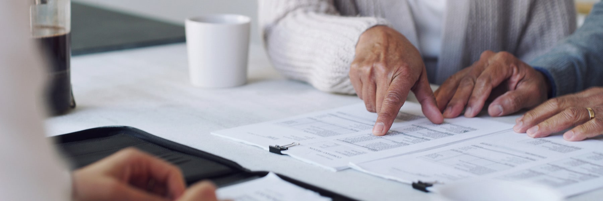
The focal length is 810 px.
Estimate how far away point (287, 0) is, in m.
1.03
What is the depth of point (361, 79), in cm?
86.9
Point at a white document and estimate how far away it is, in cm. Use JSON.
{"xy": [357, 134], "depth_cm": 77.6}
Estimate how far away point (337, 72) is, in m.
0.93
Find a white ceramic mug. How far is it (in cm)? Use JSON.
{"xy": [217, 49], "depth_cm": 94.6}
